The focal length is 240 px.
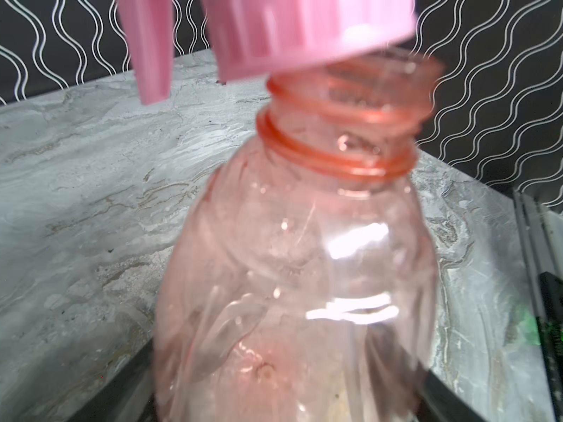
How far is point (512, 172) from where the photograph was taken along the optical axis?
47.3 cm

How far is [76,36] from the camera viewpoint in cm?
32.2

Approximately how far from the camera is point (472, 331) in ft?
0.905

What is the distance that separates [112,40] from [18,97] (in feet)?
0.495

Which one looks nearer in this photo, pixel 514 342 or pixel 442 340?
pixel 442 340

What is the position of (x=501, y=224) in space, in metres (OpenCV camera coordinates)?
(0.371, 0.021, 0.405)

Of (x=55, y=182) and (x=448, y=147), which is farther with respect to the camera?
(x=448, y=147)

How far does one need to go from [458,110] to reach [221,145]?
1.488 feet

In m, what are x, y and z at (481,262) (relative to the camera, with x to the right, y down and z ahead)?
(0.283, 0.068, 0.342)

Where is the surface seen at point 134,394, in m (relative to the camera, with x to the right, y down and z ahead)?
(-0.040, 0.046, 0.065)

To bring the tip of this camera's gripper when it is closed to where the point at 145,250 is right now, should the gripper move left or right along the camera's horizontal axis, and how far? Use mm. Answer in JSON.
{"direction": "left", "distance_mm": 133}

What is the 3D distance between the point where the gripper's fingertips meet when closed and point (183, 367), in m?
0.044

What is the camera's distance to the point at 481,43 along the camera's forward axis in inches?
15.08

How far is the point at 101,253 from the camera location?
223 mm

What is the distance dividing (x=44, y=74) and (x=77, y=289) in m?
0.312

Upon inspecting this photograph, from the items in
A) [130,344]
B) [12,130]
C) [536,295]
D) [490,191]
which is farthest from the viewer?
[490,191]

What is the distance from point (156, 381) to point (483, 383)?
31.3 centimetres

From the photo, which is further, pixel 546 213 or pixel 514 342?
pixel 546 213

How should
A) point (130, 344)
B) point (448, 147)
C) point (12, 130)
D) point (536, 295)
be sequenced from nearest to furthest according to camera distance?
point (130, 344) → point (12, 130) → point (536, 295) → point (448, 147)

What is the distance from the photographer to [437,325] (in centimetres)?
26.9

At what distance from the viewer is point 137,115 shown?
339 millimetres

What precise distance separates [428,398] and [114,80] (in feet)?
1.644

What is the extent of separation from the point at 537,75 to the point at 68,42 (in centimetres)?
71.6

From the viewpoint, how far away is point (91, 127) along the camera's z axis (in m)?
0.305

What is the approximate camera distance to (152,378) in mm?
75

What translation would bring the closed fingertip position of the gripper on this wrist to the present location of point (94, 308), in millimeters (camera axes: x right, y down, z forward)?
(-155, 30, 100)

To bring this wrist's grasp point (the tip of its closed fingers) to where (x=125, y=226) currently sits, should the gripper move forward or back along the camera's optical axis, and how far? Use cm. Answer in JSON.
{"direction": "forward", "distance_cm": 14.5}
